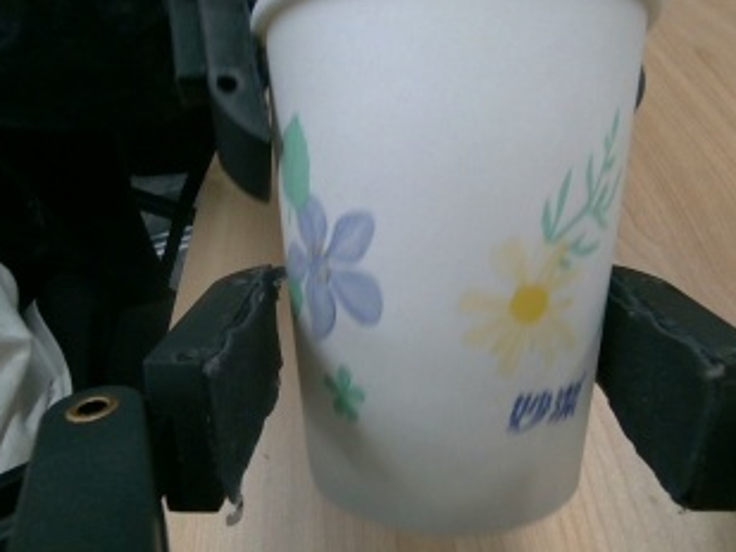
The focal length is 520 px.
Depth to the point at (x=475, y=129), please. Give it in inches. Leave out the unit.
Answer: 2.6
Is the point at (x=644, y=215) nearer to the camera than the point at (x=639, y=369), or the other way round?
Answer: point at (x=639, y=369)
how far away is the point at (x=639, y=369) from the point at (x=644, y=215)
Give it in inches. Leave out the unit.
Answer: 8.1
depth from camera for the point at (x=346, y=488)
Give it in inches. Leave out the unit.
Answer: 3.5
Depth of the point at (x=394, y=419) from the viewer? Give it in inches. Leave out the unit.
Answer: 3.1
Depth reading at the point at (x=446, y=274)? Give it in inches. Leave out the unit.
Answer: 2.8
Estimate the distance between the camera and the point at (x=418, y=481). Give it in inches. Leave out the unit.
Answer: 3.2
